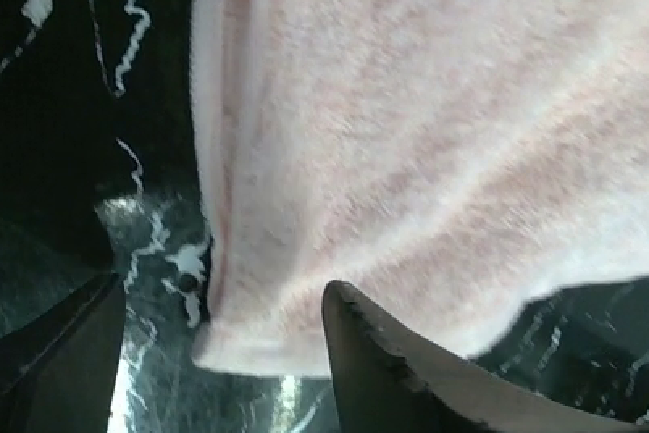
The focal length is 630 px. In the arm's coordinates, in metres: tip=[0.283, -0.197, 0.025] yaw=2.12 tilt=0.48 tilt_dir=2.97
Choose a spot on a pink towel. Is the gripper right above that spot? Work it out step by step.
Pink towel: pixel (472, 29)
Where the gripper would land: (211, 277)
Gap right in the picture ≈ 0.060 m
Gap up in the picture ≈ 0.058 m
Picture right, in the arm's axes = (cos(yaw), sin(yaw)) = (cos(2.12), sin(2.12)) = (-0.522, 0.853)
Picture up, in the arm's axes = (-sin(yaw), cos(yaw)) = (-0.853, -0.522)
Move = gap right × picture right + gap up × picture up = 0.060 × (-0.522, 0.853) + 0.058 × (-0.853, -0.522) = (-0.081, 0.021) m
Goal = tip + move = (0.283, -0.197) + (-0.081, 0.021) = (0.202, -0.176) m
Distance to move = √((-0.081)² + 0.021²) = 0.084 m
Lined up (within 0.02 m)? 0.084 ≥ 0.02, so no
